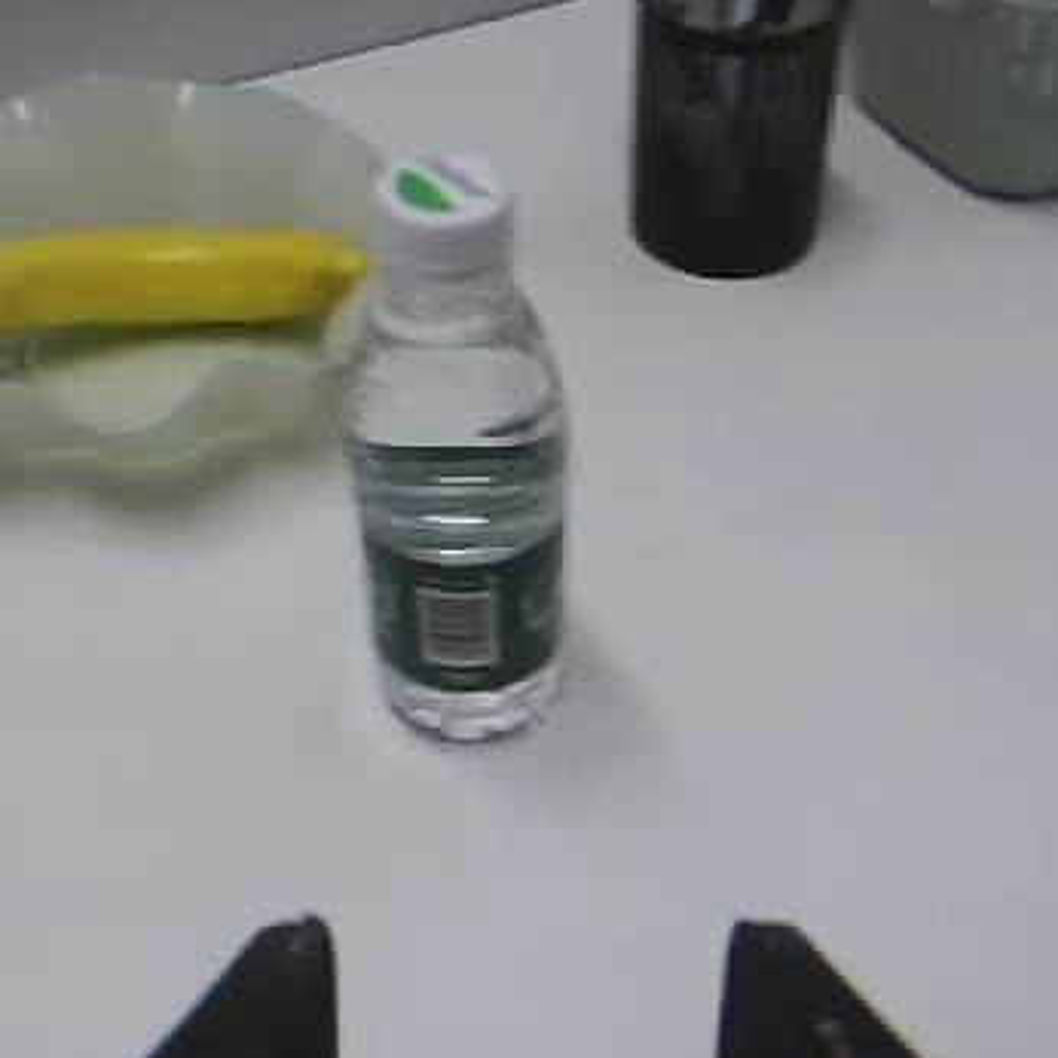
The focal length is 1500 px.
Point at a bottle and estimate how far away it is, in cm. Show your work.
Position in the image: (463, 499)
Edge pixels: (347, 449), (567, 449)
Span in the image = 567 − 347 = 220 px
True span ≈ 5.6 cm
Distance from the camera = focal length × true span ÷ span in the image = 1500 × 5.6 ÷ 220 = 38.2 cm
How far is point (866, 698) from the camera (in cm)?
45.7
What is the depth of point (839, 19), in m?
0.54
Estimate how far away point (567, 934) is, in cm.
40.2
